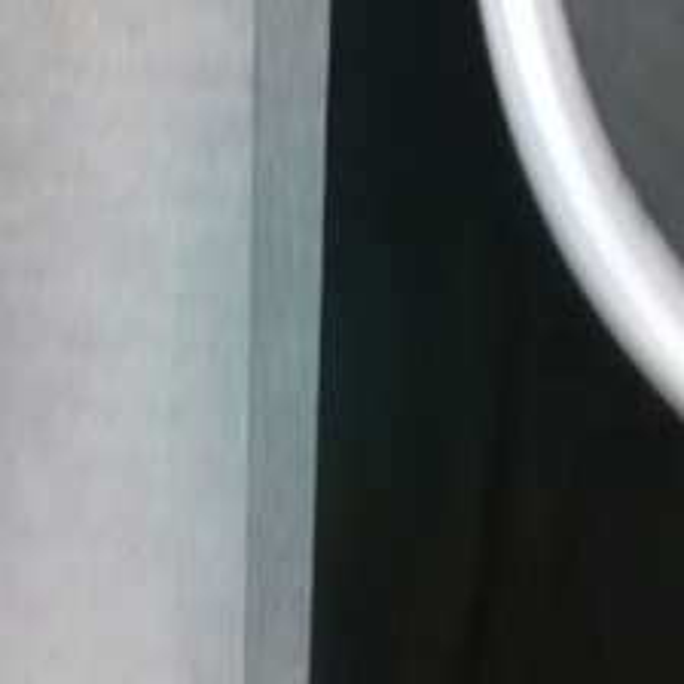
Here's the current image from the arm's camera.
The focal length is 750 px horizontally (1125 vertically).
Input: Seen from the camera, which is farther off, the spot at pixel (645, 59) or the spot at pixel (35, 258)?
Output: The spot at pixel (35, 258)
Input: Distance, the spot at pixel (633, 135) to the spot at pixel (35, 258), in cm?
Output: 33.5cm
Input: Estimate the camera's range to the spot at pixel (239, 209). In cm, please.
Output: 41.7cm
